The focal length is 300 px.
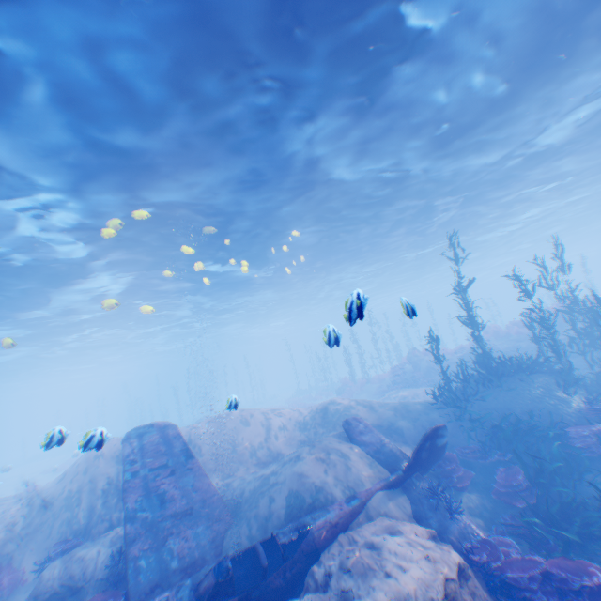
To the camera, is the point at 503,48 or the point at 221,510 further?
the point at 503,48

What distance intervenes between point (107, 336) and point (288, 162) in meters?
32.9

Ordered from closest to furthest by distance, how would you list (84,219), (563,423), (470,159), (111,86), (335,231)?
(111,86) → (563,423) → (84,219) → (470,159) → (335,231)

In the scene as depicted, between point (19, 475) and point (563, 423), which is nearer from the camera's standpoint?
point (563, 423)

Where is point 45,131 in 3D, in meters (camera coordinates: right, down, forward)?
(-7.30, -4.82, 8.60)

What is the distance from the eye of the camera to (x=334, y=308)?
185ft

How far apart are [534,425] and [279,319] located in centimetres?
4526

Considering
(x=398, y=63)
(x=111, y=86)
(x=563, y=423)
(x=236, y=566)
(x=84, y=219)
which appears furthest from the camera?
(x=84, y=219)

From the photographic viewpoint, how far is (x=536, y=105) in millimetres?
12688

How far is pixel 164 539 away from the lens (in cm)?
785

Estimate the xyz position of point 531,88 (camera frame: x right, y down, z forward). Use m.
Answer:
(8.91, -8.19, 11.62)

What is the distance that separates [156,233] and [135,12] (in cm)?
1010

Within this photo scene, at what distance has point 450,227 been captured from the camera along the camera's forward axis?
25.9 meters

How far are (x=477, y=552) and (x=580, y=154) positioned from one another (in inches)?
889

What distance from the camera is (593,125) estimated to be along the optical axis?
15.3 metres

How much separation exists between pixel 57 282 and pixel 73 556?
15.2 metres

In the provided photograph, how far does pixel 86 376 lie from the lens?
67000 mm

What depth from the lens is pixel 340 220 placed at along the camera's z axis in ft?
62.7

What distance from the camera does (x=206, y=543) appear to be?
25.8 ft

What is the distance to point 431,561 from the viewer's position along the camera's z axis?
18.8 ft

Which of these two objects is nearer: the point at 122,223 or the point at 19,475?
the point at 122,223

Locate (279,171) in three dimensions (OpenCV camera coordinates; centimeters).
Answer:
(-90, -553, 1287)

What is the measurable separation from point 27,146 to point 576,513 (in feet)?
59.1
